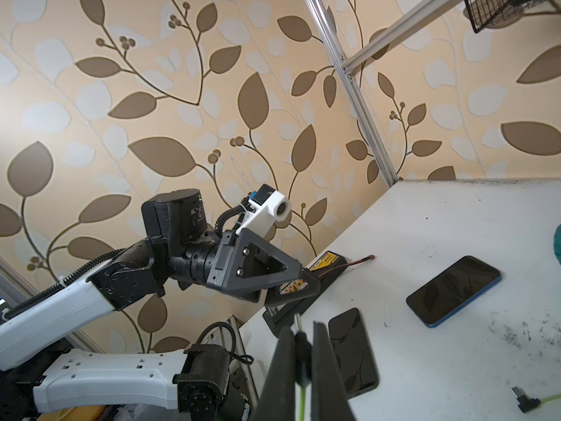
Q1. what length is the blue-edged phone seen at 471,276
1. 18.7 in 2. 10.4 in 3. 5.8 in
A1. 3

Q2. how far away is the blue-edged phone seen at 471,276 from the camera in this shot
1. 16.0 in 2. 31.1 in 3. 117.0 in 4. 60.3 in
A2. 1

Q3. I'm about to grab the blue-edged phone seen at 471,276. How wide is it?
1. 1.1 in 2. 2.6 in 3. 3.9 in 4. 1.7 in
A3. 2

Q4. I'm wondering how far the blue-edged phone seen at 471,276 is from the small black plug seen at 529,404.
1. 7.1 in 2. 15.4 in
A4. 1

